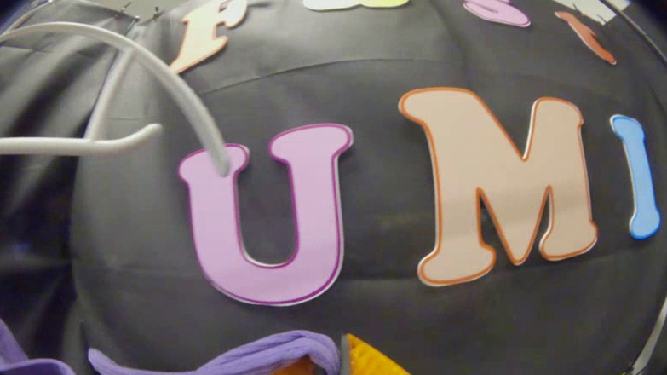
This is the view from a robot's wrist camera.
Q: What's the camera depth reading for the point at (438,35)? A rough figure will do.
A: Roughly 16 inches.
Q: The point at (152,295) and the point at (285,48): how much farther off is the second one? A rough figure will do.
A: 3 inches farther.
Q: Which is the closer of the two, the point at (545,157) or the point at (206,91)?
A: The point at (545,157) is closest.
